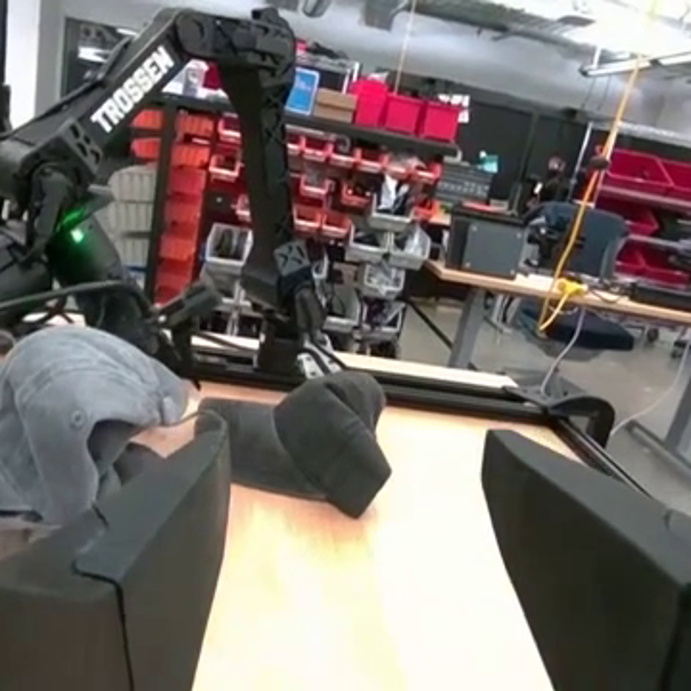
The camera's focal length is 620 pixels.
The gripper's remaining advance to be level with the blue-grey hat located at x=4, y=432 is 20.7 centimetres.
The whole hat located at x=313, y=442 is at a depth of 53.6 centimetres.
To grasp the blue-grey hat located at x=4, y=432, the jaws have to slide left.
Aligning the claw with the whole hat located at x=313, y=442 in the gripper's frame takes 0.5 centimetres to the right and 20.7 centimetres down.
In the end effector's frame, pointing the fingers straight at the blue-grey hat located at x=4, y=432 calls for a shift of 17.2 centimetres to the left and 10.7 centimetres down.
